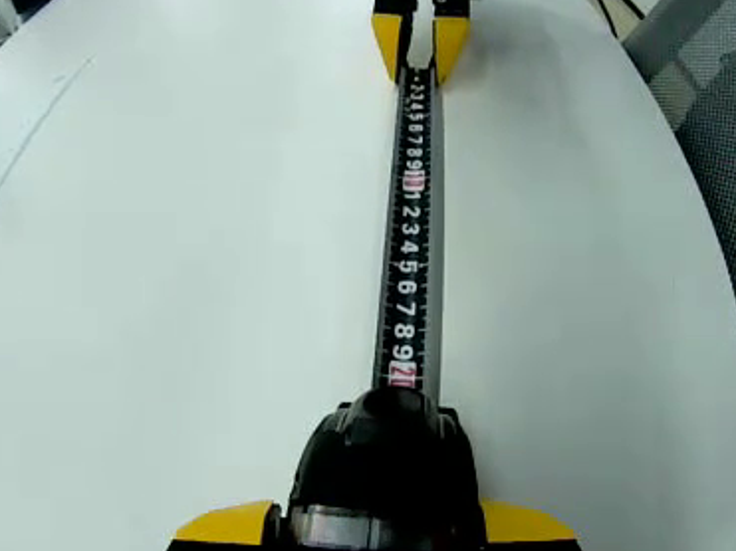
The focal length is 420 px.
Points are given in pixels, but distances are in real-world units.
The segment joining point (143, 278) and point (699, 199) has a length of 35.2 centimeters.
Between point (699, 199) and point (633, 32), the one that lies farther from the camera is point (633, 32).
The range from the camera to point (483, 286) is 19.6 centimeters.
Point (143, 278) has a depth from the camera of 21.2 centimeters.
